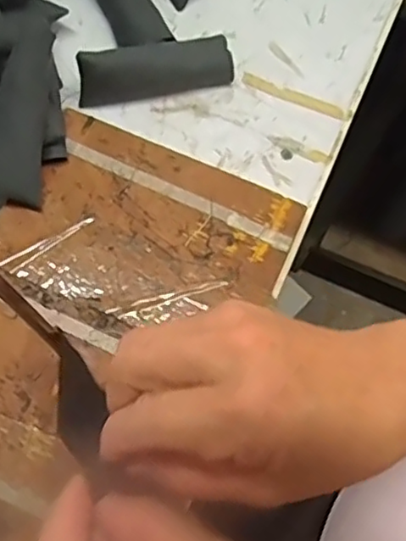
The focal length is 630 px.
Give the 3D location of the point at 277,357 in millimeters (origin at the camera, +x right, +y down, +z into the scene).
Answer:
(24, 28, 210)

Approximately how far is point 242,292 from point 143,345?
0.574 feet

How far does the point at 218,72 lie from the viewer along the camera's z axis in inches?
17.45

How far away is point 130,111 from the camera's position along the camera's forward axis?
1.447 ft

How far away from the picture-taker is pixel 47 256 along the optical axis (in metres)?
0.391

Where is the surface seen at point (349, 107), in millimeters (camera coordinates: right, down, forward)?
(102, -115, 453)

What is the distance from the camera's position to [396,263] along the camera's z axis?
1.038 meters

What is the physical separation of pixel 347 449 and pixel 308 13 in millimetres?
367

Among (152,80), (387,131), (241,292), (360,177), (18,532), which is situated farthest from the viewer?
(360,177)

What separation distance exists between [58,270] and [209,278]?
0.308ft

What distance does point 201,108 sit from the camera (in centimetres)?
44.6

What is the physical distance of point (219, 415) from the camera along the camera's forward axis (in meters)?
0.198

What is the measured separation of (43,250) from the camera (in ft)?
1.283

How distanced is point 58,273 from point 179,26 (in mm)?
211

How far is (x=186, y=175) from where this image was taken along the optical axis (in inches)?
16.36

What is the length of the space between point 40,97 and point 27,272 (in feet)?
0.368

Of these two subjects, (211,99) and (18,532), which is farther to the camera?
(211,99)

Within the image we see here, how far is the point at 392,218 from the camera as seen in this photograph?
977 millimetres

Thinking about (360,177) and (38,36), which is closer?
(38,36)

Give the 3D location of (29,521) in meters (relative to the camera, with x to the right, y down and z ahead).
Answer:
(-0.095, 0.137, 0.342)

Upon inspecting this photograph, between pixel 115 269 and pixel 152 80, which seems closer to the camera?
pixel 115 269

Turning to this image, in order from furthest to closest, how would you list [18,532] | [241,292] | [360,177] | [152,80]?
[360,177]
[152,80]
[241,292]
[18,532]

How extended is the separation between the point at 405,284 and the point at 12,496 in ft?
2.753
